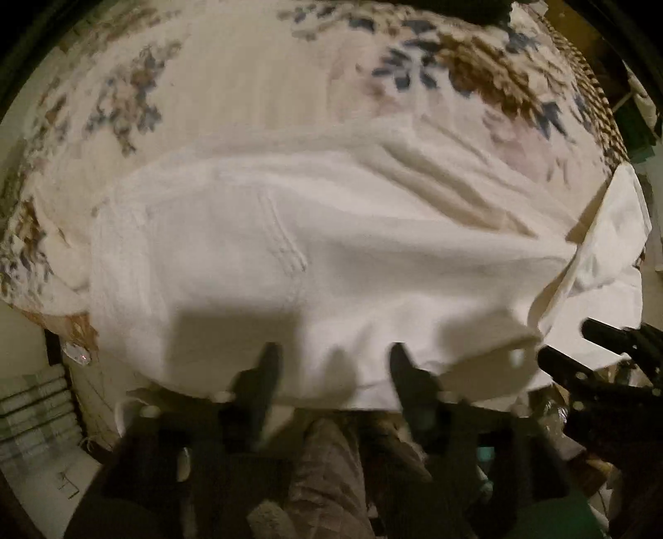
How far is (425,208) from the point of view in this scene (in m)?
0.193

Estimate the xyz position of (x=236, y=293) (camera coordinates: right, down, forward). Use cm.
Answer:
(-8.0, 1.2, 19.8)

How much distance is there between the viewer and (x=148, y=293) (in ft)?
0.636

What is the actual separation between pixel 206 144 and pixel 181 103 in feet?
0.247

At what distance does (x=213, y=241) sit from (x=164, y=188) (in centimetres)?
7.6

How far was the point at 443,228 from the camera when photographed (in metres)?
0.194

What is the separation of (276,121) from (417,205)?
138 mm

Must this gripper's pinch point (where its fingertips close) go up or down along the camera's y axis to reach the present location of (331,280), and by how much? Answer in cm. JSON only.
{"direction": "up", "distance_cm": 3.4}

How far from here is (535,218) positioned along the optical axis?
18.0cm

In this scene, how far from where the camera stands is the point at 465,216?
19.1 centimetres

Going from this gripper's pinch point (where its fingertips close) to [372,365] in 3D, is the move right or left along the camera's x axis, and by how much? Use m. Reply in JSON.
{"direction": "right", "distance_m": 0.032}

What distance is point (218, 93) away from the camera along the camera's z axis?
17.7 cm

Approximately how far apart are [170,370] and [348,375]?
16.6 centimetres

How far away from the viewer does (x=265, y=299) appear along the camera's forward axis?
199 millimetres

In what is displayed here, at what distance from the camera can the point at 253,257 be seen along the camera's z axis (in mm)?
198

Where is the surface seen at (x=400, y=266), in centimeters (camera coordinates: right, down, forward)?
(5.4, -1.0, 19.8)

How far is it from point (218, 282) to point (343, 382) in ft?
0.441

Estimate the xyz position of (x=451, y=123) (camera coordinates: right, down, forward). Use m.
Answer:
(0.106, -0.140, 0.178)

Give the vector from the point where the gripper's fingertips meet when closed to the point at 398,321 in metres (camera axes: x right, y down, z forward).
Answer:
(0.052, -0.001, 0.067)

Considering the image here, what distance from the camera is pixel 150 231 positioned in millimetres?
190

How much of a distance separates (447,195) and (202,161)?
0.213 metres

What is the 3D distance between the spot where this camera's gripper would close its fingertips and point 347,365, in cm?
7.7
